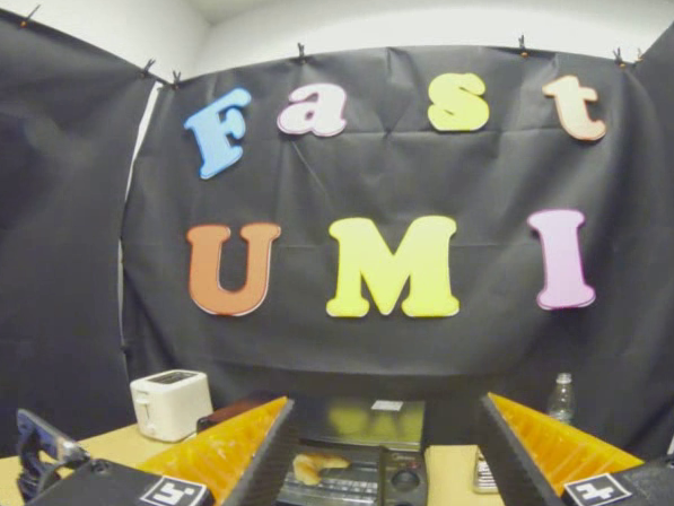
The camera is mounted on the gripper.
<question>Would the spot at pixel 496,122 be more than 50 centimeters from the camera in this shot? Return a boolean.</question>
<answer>True</answer>
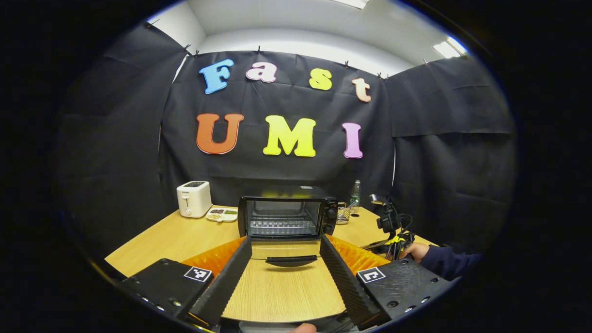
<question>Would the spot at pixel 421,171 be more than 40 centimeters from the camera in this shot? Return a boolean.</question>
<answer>True</answer>
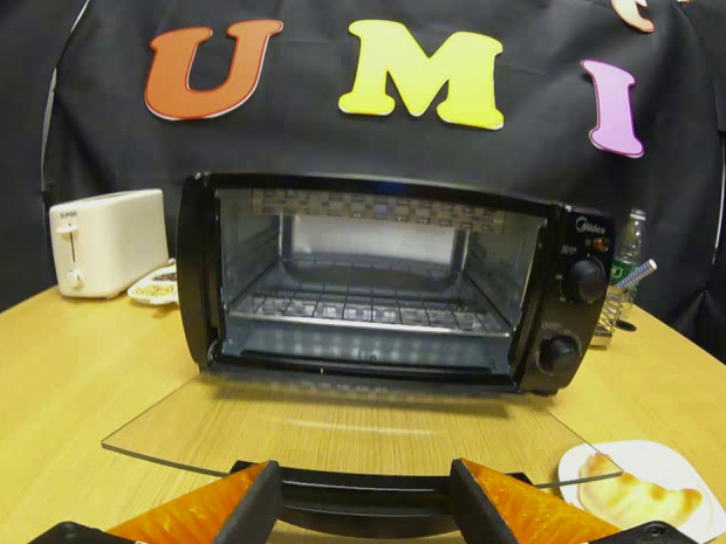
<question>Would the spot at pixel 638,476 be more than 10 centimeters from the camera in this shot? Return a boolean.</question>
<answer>True</answer>
